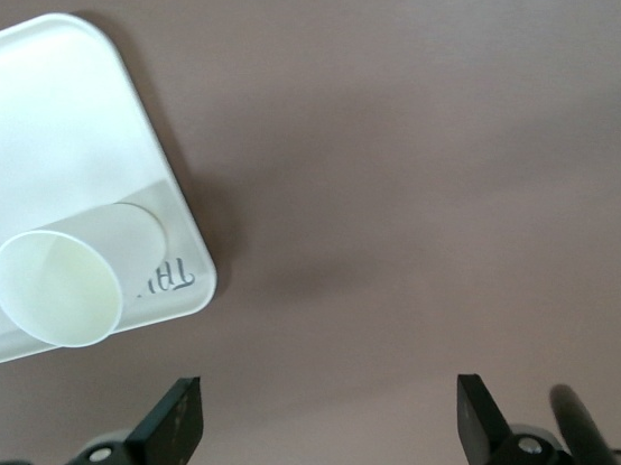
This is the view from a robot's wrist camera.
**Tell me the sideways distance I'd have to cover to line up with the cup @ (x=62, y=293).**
178 mm to the left.

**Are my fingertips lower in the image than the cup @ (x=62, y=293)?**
Yes.

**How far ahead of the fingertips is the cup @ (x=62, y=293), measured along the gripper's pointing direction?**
115 mm.

